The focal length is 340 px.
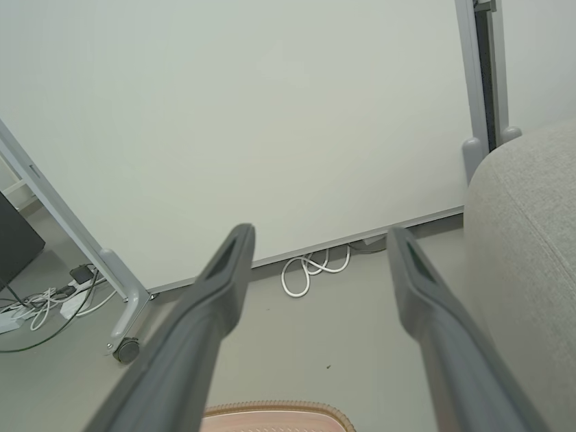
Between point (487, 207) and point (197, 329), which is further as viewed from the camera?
point (487, 207)

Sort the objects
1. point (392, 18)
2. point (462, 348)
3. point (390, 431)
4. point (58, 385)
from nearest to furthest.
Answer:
1. point (462, 348)
2. point (390, 431)
3. point (392, 18)
4. point (58, 385)

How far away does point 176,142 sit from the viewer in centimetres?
74.8

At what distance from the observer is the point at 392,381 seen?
1.841 ft

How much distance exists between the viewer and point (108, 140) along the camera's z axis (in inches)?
30.02

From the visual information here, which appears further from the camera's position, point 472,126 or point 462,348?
point 472,126

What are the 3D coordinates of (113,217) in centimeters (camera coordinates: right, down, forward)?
(-43.2, 0.4, 87.7)

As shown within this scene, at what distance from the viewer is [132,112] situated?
2.366 ft

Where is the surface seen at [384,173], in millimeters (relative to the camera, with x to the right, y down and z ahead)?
(213, -96, 727)

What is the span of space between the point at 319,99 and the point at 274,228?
0.332m

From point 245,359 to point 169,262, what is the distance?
35.4cm

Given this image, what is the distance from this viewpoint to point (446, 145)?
677mm

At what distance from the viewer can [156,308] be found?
1.045 metres

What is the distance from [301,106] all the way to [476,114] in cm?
35.4

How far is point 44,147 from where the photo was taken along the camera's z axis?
0.790 m

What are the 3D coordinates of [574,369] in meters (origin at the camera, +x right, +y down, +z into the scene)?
(0.198, 0.107, 0.206)

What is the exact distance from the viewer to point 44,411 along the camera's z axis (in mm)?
864

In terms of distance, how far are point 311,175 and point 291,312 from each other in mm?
327

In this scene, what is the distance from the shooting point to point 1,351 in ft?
3.950

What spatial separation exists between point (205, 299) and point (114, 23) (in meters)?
0.730

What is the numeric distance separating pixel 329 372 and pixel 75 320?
3.176 feet

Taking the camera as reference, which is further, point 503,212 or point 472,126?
point 472,126

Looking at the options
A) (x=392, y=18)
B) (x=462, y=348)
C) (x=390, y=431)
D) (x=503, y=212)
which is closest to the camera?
(x=462, y=348)
